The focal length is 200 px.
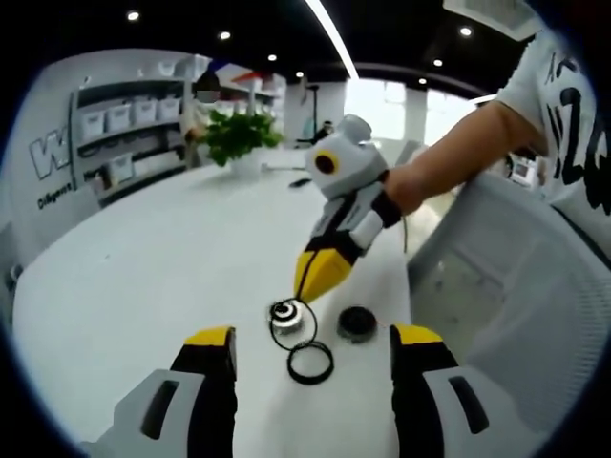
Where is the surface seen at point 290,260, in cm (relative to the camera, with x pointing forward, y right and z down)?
(31.9, -3.2, 4.1)

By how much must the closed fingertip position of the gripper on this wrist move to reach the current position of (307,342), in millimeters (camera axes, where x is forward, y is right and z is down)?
(77, -7, 54)

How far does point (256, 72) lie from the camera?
313.1 cm

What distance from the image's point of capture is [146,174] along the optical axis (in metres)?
1.700

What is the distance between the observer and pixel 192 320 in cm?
20.3

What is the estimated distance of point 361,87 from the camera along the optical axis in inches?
155.61

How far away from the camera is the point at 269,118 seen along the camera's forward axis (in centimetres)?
76.9

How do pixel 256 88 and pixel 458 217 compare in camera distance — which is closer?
pixel 458 217

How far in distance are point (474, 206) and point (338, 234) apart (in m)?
0.214

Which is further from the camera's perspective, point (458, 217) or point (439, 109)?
point (439, 109)

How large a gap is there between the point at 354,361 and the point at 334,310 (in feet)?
0.236

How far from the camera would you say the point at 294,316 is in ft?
0.676

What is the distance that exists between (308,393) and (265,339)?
0.251ft

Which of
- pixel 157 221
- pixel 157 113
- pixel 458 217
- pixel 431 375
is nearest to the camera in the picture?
pixel 431 375

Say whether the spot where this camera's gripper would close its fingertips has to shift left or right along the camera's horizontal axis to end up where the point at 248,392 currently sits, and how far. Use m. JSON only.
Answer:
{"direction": "left", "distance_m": 0.060}

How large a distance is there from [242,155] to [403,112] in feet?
16.146

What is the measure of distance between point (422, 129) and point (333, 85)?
96.13 inches

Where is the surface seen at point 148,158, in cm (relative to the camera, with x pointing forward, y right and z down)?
(167.2, -188.0, -88.0)

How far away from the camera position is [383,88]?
151.45 inches

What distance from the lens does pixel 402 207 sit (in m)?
0.228

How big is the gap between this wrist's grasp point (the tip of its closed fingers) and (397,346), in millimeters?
51

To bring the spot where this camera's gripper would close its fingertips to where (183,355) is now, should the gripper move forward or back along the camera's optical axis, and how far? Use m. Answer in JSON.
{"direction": "back", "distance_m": 0.050}

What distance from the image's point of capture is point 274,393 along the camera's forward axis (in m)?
0.140

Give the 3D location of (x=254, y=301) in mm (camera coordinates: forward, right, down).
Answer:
(241, -71, 85)

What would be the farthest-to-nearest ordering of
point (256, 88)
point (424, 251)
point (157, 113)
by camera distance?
1. point (256, 88)
2. point (157, 113)
3. point (424, 251)

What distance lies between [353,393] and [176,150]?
286.4 cm
